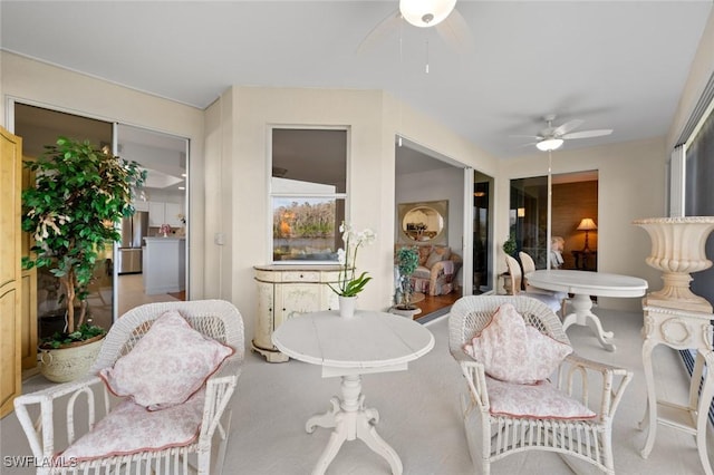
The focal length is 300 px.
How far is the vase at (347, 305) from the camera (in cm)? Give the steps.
Edge pixels: (347, 296), (347, 318)
Real size ≈ 13.1 cm
Apparent size = 318 - 296 = 22 px
Distance = focal length × real size / apparent size = 300 × 13.1 / 22 = 178.6 cm
